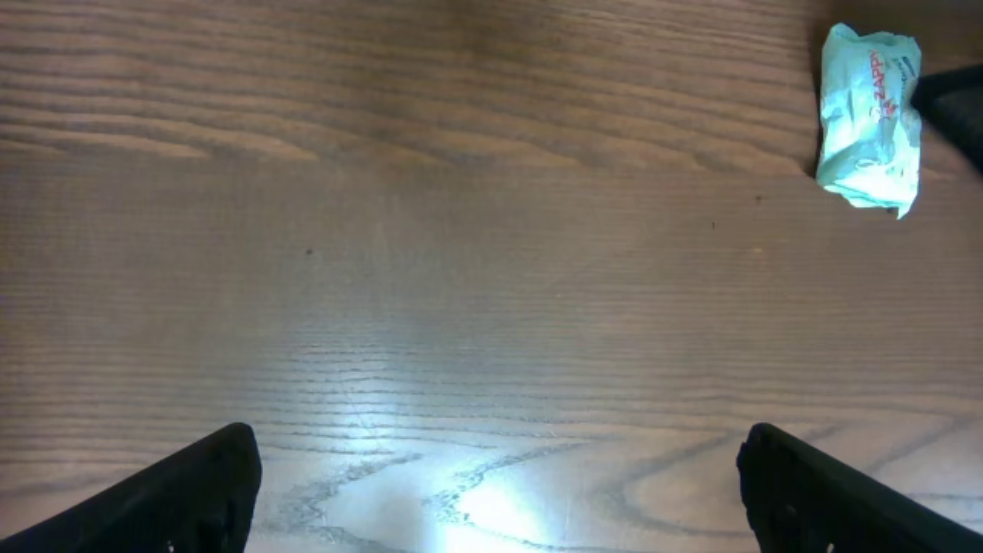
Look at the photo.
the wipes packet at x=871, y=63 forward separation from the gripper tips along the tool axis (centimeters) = 27.4
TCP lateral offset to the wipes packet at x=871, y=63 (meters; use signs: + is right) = 0.241
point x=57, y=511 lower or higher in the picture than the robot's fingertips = lower
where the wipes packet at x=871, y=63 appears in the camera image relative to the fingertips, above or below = above
